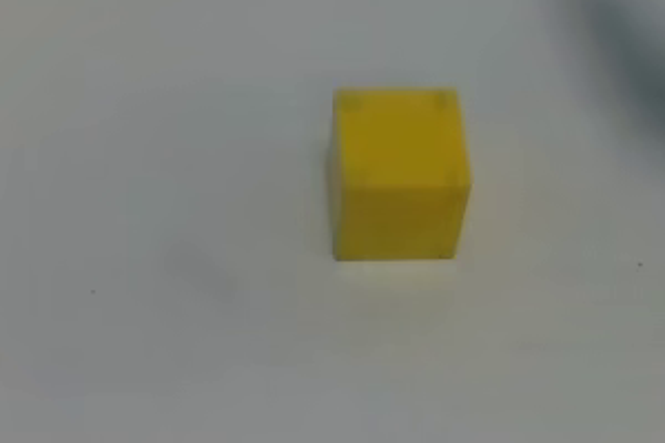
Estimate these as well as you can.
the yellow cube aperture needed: 43mm.
